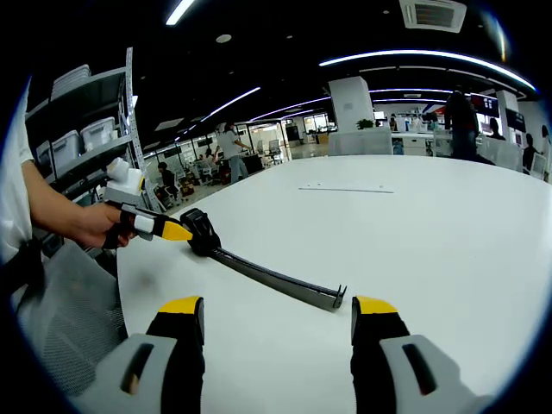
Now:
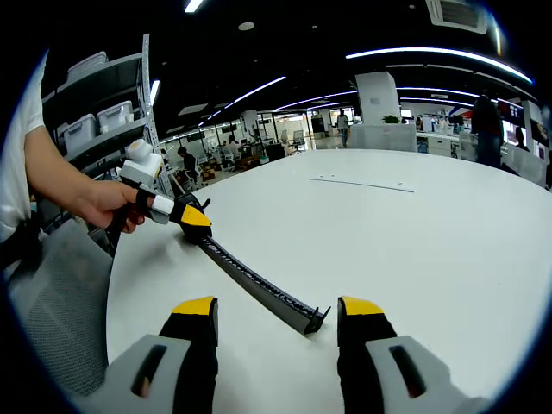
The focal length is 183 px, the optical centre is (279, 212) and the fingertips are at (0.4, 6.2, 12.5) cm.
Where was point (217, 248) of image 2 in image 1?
[232, 257]
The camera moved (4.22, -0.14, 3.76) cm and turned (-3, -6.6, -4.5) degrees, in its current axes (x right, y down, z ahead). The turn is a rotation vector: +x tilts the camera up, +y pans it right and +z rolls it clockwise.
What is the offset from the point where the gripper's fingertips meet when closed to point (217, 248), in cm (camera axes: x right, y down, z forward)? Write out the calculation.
In image 1: (232, 257)
Lens distortion: small
Corrected for the turn = (232, 257) rotated by (3, 6.6, 4.5) degrees = (251, 243)
Parallax in x = 251 - 217 = 34 px
Pixels from centre = 251 - 279 = -28 px
Depth = (focal length * move right - pixels from centre * move ahead) / parallax = (183 * 4.22 - (-28) * 3.76) / 34 = (772.26 - (-105.28)) / 34 = 877.54 / 34 = 25.8 cm
Right of the camera ~ -9.2 cm
Down from the camera ~ 5.4 cm
From the fingertips = (right, down, depth) - fingertips = (-9.2, 5.4, 25.8) - (0.4, 6.2, 12.5) = (-9.6, -0.8, 13.3) cm
Would the fingertips close on that exact spot? no
